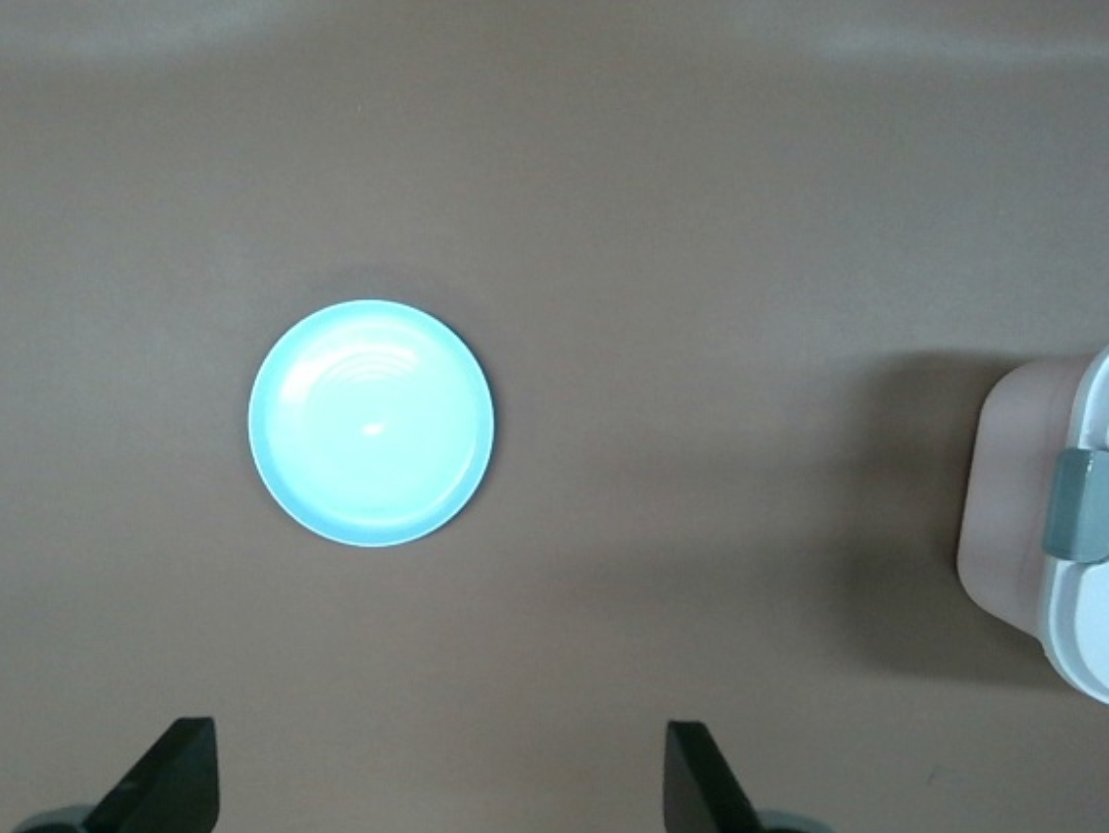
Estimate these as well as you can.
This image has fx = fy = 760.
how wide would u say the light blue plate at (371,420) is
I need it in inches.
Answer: 7.3 inches.
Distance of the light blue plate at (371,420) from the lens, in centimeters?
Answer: 58.4 centimeters.
